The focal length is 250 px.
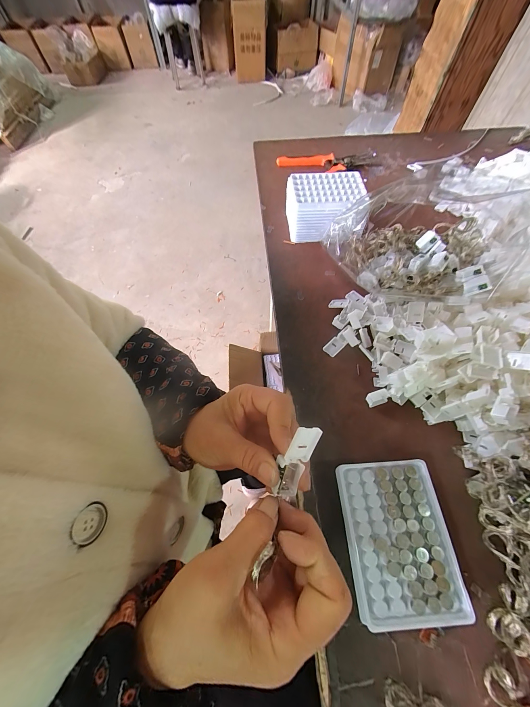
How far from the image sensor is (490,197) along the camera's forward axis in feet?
1.467

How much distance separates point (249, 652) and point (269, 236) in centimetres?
50.4

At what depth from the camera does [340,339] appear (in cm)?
36.1

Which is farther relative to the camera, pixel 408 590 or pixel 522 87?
pixel 522 87

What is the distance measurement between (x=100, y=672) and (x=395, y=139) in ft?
3.221

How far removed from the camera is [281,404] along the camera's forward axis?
199 millimetres

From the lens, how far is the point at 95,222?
1639 mm

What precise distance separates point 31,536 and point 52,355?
0.106 meters

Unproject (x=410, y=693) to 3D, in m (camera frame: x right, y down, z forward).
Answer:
(0.121, 0.283, 0.210)

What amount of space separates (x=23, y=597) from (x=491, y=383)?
42.4 centimetres

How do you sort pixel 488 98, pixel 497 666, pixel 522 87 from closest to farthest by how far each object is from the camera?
pixel 497 666, pixel 522 87, pixel 488 98

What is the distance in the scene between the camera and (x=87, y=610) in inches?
5.76

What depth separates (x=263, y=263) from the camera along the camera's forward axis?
1460mm

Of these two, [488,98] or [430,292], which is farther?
[488,98]

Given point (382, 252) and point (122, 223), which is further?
point (122, 223)

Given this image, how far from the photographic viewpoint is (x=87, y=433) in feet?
0.614

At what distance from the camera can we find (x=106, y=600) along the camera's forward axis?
0.513ft

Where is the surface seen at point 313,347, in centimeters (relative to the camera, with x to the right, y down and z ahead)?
(7.0, -0.8, 36.3)

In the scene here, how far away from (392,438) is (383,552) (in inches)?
4.66

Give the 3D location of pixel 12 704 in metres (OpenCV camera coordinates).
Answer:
(-0.121, 0.169, 0.121)

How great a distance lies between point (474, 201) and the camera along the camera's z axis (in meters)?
0.466

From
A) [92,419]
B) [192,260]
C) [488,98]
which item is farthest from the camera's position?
[192,260]

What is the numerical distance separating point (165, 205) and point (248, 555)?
203.1cm
